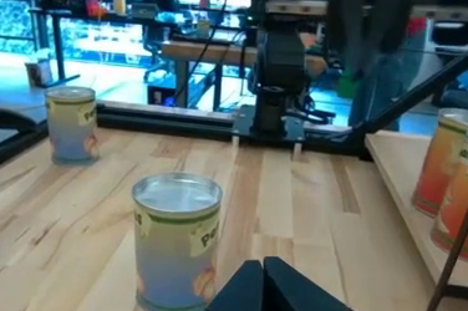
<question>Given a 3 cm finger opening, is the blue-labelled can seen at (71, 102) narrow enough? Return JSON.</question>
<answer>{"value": false}</answer>
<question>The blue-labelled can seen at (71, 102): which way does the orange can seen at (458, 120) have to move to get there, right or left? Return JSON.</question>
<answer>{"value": "left"}</answer>
